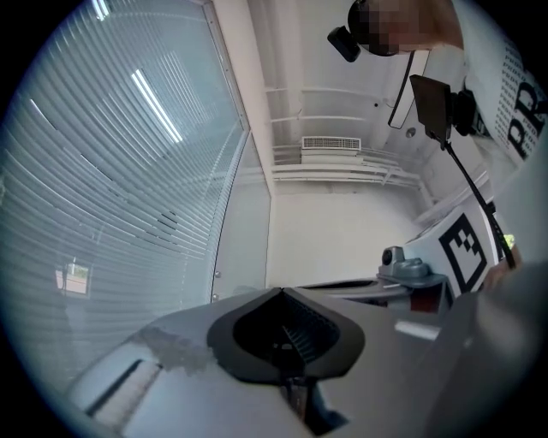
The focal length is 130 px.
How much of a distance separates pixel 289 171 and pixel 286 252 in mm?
1167

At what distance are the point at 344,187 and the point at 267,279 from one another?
81.12 inches

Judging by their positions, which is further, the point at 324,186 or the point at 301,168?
the point at 324,186

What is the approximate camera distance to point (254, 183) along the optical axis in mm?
1132

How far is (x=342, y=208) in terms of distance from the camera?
6.751ft

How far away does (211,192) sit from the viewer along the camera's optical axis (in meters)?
0.525

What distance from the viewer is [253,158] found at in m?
1.071

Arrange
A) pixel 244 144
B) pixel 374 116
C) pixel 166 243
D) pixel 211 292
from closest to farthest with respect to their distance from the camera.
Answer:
pixel 166 243, pixel 211 292, pixel 244 144, pixel 374 116

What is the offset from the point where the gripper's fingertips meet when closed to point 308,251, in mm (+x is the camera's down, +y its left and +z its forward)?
(394, -463, 1688)

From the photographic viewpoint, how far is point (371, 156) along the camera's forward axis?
6.074 feet

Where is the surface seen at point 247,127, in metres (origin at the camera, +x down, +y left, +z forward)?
(-0.722, 0.216, 0.862)

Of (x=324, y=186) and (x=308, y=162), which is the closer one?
(x=308, y=162)

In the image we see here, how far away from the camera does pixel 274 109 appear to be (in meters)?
1.421

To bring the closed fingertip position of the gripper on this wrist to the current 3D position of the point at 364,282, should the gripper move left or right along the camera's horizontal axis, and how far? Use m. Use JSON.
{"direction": "right", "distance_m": 0.087}

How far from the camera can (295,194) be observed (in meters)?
2.124

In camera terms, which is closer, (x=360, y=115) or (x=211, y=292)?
(x=211, y=292)

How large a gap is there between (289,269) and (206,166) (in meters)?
1.605

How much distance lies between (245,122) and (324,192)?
1744 mm

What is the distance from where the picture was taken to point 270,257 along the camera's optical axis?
68.05 inches

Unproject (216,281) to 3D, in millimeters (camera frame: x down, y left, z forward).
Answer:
(284, 273, 528)

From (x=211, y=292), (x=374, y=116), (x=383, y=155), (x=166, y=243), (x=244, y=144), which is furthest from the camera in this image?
(x=383, y=155)

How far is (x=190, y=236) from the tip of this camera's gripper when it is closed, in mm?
426

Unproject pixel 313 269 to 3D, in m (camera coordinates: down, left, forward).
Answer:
(0.693, -0.535, 1.721)

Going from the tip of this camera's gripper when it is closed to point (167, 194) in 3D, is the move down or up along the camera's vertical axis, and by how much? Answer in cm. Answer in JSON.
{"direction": "up", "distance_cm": 12.6}

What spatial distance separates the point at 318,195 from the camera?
6.983 feet

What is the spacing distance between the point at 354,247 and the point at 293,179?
1.433 metres

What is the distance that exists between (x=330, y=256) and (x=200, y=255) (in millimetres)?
1765
